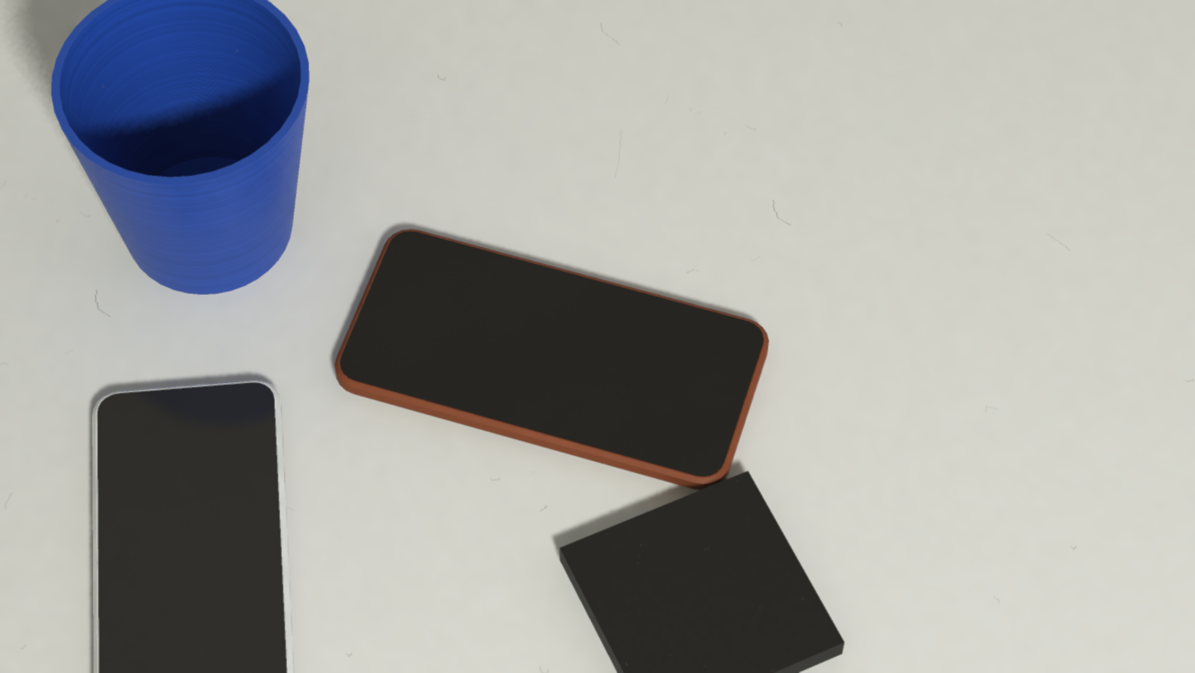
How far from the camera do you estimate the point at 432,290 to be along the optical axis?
3.303ft

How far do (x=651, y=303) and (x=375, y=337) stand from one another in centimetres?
10.3

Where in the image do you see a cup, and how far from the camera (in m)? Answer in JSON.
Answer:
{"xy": [189, 122], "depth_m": 1.027}

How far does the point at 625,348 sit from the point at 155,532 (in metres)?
0.18

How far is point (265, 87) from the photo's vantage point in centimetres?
100.1

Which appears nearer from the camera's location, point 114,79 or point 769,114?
point 114,79

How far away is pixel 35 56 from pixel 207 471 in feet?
0.69

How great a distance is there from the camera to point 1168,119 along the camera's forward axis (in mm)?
1063

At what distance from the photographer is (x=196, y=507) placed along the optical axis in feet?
3.14

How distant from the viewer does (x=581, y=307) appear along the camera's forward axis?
3.294 ft

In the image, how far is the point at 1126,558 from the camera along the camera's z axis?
96.1 centimetres

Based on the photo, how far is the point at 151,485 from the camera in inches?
37.88

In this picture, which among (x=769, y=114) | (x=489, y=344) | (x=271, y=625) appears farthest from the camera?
(x=769, y=114)

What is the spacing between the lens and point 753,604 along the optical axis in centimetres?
93.9

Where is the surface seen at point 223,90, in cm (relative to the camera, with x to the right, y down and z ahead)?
(-14.1, -9.2, 101.5)

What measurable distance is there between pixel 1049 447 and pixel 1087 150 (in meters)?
0.14

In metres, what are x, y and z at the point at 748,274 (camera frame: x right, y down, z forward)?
(0.057, -0.023, 1.022)

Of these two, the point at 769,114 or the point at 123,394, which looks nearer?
the point at 123,394
